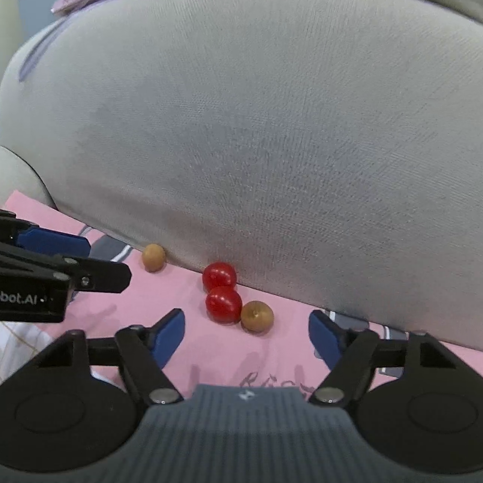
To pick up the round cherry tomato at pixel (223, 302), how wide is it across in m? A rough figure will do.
0.03 metres

